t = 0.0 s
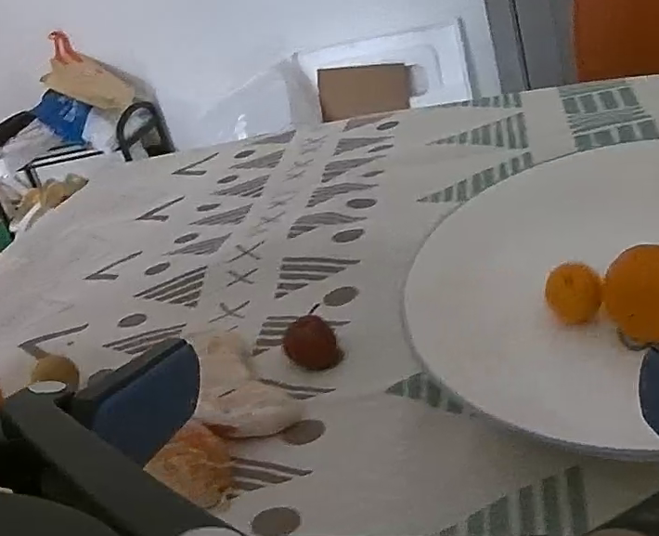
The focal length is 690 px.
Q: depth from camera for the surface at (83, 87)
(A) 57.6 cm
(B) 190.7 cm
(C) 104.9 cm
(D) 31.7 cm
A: (B)
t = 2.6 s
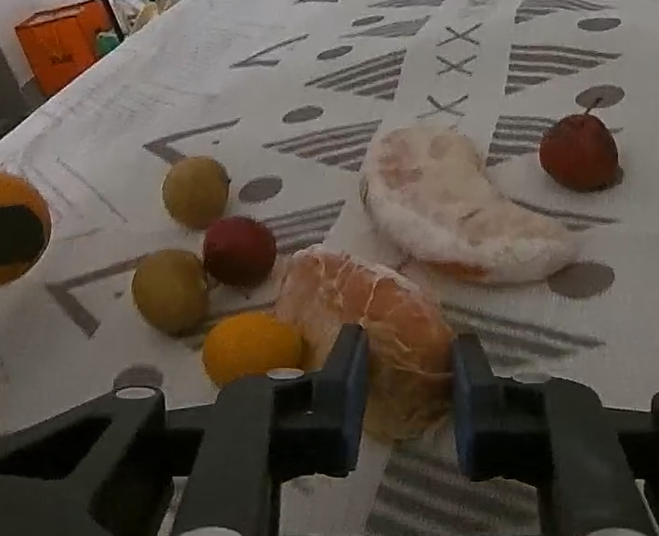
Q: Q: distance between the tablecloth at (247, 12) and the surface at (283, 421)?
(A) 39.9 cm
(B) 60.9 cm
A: (A)
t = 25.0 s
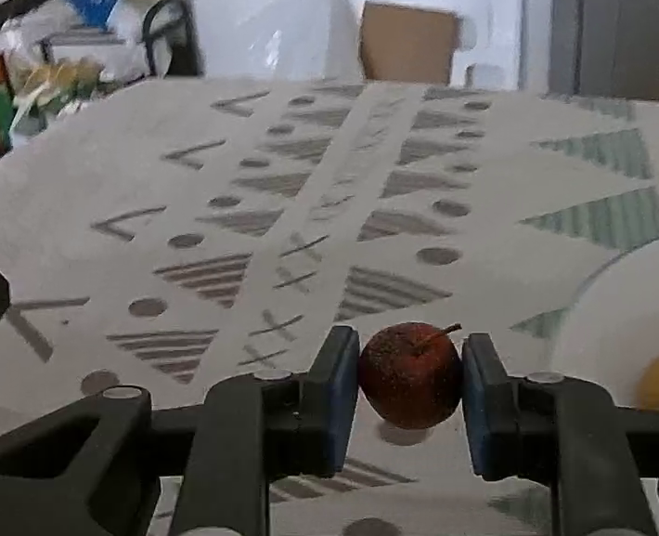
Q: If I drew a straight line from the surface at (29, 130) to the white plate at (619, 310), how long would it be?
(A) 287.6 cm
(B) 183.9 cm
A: (B)
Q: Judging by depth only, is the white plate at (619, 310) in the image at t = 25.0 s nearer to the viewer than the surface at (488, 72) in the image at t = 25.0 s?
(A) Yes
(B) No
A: (A)
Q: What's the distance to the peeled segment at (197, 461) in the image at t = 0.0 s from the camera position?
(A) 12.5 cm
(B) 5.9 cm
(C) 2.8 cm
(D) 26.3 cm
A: (D)
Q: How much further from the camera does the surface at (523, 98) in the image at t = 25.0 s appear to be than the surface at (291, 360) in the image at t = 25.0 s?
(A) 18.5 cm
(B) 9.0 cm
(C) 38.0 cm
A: (A)
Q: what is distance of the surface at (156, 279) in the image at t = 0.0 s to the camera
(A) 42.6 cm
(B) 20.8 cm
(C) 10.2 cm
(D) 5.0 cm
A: (A)
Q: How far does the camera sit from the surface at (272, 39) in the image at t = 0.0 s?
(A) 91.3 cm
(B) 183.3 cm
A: (B)
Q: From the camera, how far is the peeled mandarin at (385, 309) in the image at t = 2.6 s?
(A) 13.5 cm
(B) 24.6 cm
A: (A)
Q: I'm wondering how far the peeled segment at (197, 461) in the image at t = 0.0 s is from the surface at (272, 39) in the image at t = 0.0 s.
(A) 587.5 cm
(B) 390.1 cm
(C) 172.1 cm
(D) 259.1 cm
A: (C)
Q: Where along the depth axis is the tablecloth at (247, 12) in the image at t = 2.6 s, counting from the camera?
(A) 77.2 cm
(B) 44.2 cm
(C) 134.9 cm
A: (B)
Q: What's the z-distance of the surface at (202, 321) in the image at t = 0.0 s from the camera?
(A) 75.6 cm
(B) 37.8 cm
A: (B)
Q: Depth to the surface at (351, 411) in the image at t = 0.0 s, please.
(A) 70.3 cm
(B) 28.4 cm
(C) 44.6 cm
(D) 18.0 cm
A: (B)
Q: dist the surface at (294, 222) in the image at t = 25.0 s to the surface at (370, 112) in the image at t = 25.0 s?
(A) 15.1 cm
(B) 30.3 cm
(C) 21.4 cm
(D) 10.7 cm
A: (A)
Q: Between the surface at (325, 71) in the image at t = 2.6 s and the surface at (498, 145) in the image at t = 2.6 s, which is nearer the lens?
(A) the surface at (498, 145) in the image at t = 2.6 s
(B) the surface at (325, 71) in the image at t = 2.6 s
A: (A)
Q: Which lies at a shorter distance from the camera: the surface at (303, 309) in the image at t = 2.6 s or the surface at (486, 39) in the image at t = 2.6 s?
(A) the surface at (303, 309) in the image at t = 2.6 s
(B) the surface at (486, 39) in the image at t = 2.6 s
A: (A)
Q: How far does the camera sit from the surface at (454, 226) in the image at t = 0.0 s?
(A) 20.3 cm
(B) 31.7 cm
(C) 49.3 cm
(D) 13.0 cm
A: (B)
